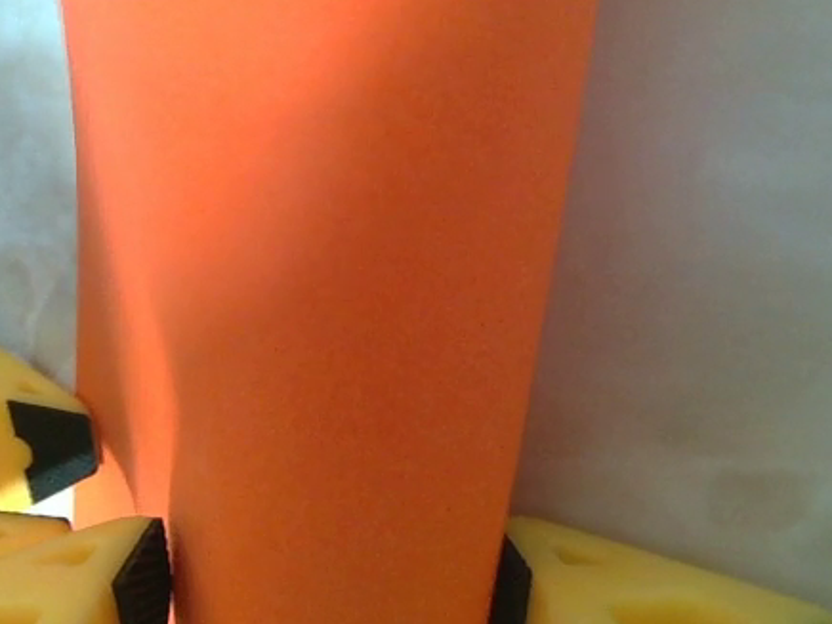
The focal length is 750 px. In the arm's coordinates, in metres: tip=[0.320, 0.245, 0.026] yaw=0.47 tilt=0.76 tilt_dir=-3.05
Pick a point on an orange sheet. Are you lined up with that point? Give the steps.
Orange sheet: at (331, 2)
Where the gripper would land if lowered vertically: (326, 553)
Offset right in the image: about 0.008 m
Offset up in the image: about 0.063 m
Image right, in the arm's axes = (cos(yaw), sin(yaw)) = (cos(0.47), sin(0.47)) = (0.892, 0.453)
Image up, in the arm's axes = (-sin(yaw), cos(yaw)) = (-0.453, 0.892)
Move = offset right * image right + offset up * image up = 0.008 * (0.892, 0.453) + 0.063 * (-0.453, 0.892) = (-0.021, 0.060) m
New position = tip + move = (0.320, 0.245) + (-0.021, 0.060) = (0.299, 0.305) m
Length of the move = sqrt((-0.021)^2 + 0.060^2) = 0.064 m
Lined up (within 0.02 m)? 0.064 >= 0.02, so no
